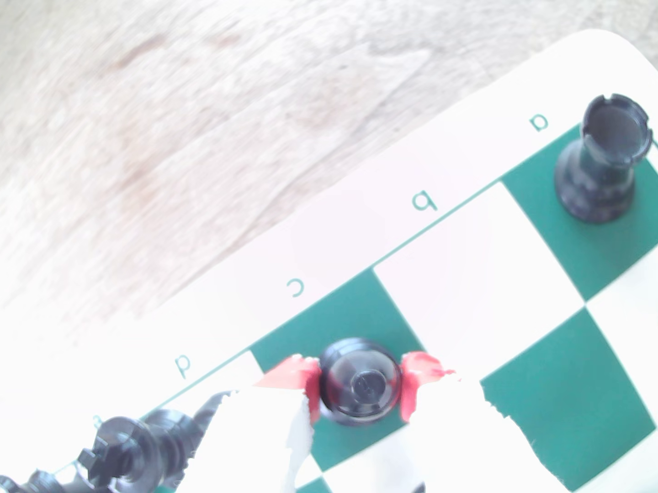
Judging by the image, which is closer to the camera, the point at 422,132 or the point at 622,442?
the point at 622,442

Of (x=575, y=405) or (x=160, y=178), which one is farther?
(x=160, y=178)

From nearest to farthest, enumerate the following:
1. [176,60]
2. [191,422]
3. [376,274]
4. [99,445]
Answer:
[99,445] < [191,422] < [376,274] < [176,60]

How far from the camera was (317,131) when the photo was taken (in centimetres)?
15.1

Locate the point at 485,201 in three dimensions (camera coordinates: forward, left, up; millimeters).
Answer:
(133, -38, 11)

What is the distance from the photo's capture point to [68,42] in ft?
0.642

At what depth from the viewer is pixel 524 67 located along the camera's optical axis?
137mm

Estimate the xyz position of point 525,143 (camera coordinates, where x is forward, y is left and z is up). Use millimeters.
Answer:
(133, -49, 26)

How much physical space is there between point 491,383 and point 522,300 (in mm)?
21

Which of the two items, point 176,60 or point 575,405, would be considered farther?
point 176,60

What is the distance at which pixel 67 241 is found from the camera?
0.169 meters

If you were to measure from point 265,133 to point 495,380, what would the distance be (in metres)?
0.090

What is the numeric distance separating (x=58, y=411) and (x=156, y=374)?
44 millimetres

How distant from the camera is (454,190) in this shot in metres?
0.136

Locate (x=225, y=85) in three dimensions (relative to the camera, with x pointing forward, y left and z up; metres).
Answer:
(0.164, 0.032, 0.049)

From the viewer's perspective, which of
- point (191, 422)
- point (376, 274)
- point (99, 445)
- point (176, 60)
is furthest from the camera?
point (176, 60)

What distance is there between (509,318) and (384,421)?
3.8 cm

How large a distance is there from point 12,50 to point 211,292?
0.174 m

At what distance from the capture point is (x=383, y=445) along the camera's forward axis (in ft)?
0.417

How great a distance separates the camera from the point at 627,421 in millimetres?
111

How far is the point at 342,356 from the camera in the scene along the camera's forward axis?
11.6cm

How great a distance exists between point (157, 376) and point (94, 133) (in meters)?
0.088

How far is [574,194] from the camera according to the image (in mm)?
119
